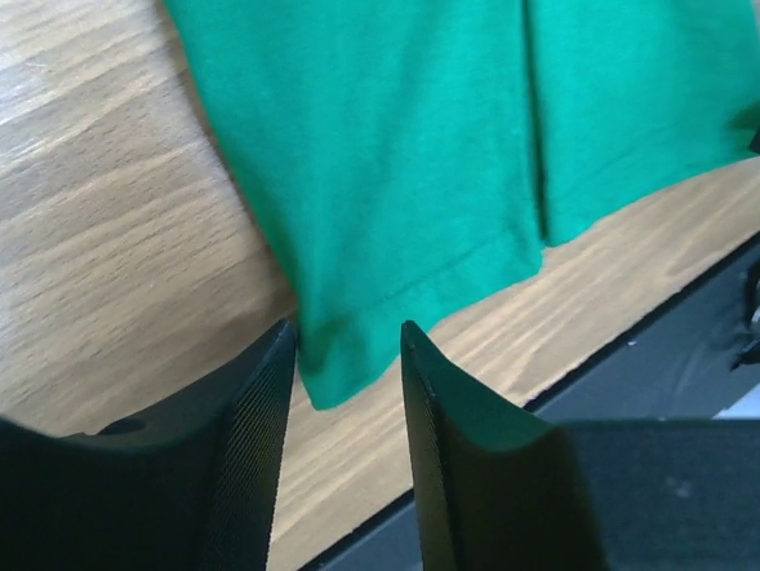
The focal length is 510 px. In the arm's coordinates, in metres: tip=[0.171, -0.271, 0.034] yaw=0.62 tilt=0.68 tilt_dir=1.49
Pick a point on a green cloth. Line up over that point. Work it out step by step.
Green cloth: at (430, 115)
Going straight down, the gripper lands at: (323, 310)
Gap right in the image ~ 0.038 m
Gap up in the image ~ 0.059 m
Image right, in the arm's axes = (cos(yaw), sin(yaw)) = (cos(0.62), sin(0.62)) = (0.814, 0.581)
Image up, in the arm's axes = (-sin(yaw), cos(yaw)) = (-0.581, 0.814)
Move = gap right * image right + gap up * image up = 0.038 * (0.814, 0.581) + 0.059 * (-0.581, 0.814) = (-0.003, 0.070) m
Goal = tip + move = (0.171, -0.271) + (-0.003, 0.070) = (0.168, -0.201) m
Length of the move = sqrt((-0.003)**2 + 0.070**2) = 0.070 m
Lined up to begin with (within 0.02 m)? 0.070 >= 0.02, so no
